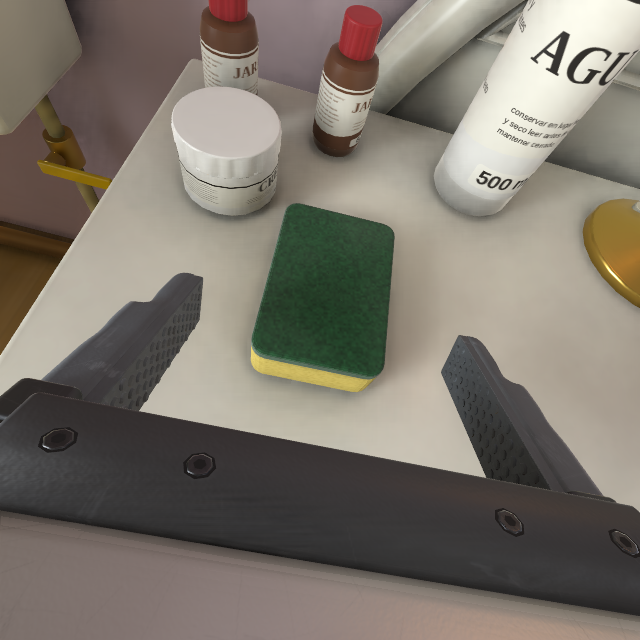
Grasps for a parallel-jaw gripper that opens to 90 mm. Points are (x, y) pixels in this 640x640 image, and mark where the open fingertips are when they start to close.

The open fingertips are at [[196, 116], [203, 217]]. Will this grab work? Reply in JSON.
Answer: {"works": true}

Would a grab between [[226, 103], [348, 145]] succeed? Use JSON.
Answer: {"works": false, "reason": "misses"}

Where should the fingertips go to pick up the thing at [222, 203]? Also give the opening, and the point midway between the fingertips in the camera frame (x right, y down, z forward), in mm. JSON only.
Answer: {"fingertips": [[160, 161], [293, 165]], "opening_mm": 82, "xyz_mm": [-57, -99, 236]}

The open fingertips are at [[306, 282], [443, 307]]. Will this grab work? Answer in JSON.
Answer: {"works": false, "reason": "finger_hits_object"}

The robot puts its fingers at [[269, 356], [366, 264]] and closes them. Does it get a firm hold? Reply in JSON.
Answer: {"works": false, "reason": "too_narrow"}

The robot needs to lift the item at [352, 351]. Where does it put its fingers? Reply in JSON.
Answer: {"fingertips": [[247, 286], [395, 318]]}

